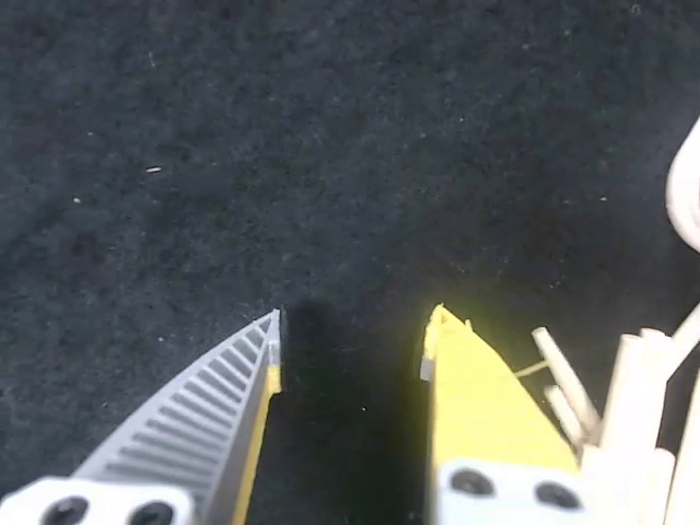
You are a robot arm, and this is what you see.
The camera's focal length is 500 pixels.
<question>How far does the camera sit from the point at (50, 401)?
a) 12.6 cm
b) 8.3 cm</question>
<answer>a</answer>
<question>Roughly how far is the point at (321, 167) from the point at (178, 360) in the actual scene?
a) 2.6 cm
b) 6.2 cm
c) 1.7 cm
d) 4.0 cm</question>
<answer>b</answer>
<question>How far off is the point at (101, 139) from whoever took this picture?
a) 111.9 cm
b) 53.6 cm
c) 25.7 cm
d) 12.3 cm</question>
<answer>d</answer>
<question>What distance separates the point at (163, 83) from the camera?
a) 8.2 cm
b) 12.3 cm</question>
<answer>b</answer>
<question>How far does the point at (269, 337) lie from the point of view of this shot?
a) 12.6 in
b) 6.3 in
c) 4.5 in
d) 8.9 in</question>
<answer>c</answer>
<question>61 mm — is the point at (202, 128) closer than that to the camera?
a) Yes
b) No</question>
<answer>b</answer>
